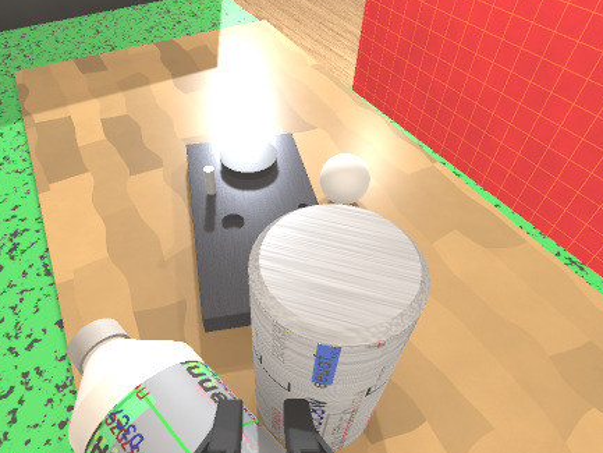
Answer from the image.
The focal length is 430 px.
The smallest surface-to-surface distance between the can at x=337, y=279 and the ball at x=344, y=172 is 119 mm.
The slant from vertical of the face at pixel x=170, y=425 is 88 deg.
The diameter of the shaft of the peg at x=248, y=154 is 48 mm.
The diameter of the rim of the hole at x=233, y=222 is 17 mm.
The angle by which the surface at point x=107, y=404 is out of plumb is 69 deg.
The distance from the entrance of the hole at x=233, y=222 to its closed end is 5 mm.
